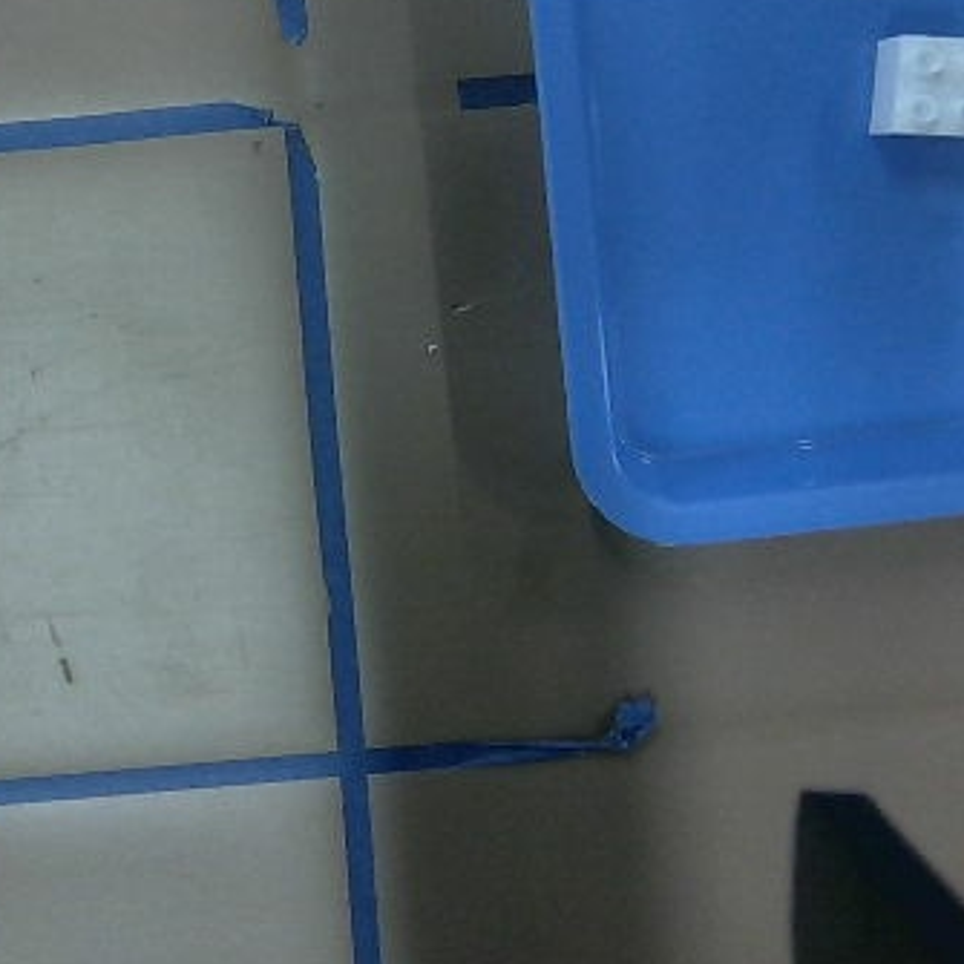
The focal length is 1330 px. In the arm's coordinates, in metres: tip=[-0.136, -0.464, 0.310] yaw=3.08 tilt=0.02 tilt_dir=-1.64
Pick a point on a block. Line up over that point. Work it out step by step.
Block: pixel (936, 82)
Spot straight below the gripper: (331, 412)
Offset right in the image: about 0.202 m
Offset up in the image: about 0.111 m
Image right, in the arm's axes = (cos(yaw), sin(yaw)) = (cos(3.08), sin(3.08)) = (-0.998, 0.062)
Image up, in the arm's axes = (-sin(yaw), cos(yaw)) = (-0.062, -0.998)
Move = offset right * image right + offset up * image up = 0.202 * (-0.998, 0.062) + 0.111 * (-0.062, -0.998) = (-0.208, -0.098) m
Target = tip + move = (-0.136, -0.464) + (-0.208, -0.098) = (-0.344, -0.562) m
Distance to move = sqrt((-0.208)^2 + (-0.098)^2) = 0.230 m
Already lined up (within 0.02 m)? 0.230 >= 0.02, so no
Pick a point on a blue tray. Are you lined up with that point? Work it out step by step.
Blue tray: pixel (830, 326)
Spot straight below the gripper: (331, 412)
Offset right in the image: about 0.177 m
Offset up in the image: about 0.028 m
Image right, in the arm's axes = (cos(yaw), sin(yaw)) = (cos(3.08), sin(3.08)) = (-0.998, 0.062)
Image up, in the arm's axes = (-sin(yaw), cos(yaw)) = (-0.062, -0.998)
Move = offset right * image right + offset up * image up = 0.177 * (-0.998, 0.062) + 0.028 * (-0.062, -0.998) = (-0.178, -0.017) m
Target = tip + move = (-0.136, -0.464) + (-0.178, -0.017) = (-0.314, -0.481) m
Distance to move = sqrt((-0.178)^2 + (-0.017)^2) = 0.179 m
Lined up (within 0.02 m)? 0.179 >= 0.02, so no
